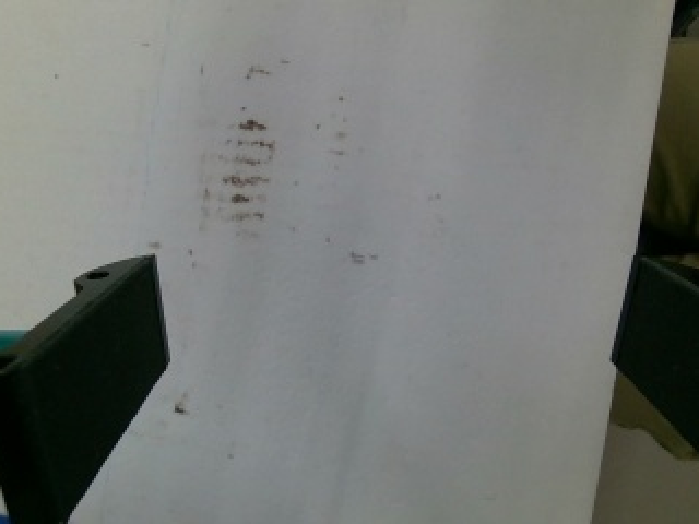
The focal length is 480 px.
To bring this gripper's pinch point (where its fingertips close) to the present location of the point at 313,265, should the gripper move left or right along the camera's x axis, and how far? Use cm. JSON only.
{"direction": "left", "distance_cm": 3.1}

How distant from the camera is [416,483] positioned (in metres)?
0.29

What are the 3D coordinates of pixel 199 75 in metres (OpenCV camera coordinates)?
(-0.092, -0.115, 0.291)

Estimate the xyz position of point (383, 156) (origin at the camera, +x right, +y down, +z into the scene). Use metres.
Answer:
(0.020, -0.064, 0.286)

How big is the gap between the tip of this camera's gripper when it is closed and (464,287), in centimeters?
18.1

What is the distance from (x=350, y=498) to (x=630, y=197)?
24.7cm

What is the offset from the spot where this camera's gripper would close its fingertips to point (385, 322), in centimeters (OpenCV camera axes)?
(1.3, 2.9, 17.3)

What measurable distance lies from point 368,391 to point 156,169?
189 millimetres

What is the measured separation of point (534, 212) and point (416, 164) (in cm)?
7.6

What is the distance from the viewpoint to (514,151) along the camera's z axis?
0.28 meters

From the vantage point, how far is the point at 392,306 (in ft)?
0.94

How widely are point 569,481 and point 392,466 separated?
10.6 cm

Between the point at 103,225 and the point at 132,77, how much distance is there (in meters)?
0.09

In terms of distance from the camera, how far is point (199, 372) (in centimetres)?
29.2

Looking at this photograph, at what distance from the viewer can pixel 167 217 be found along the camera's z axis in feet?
0.96

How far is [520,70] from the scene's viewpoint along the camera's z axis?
0.927ft

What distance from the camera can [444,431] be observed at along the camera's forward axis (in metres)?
0.29

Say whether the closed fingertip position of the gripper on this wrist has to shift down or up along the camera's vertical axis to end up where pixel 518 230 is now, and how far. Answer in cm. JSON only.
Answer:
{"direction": "up", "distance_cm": 2.6}

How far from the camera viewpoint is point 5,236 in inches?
11.70

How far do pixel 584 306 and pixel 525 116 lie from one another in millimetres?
119

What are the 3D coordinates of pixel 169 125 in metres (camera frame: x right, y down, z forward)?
(-0.111, -0.084, 0.292)

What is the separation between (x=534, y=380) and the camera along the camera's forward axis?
28.3 cm
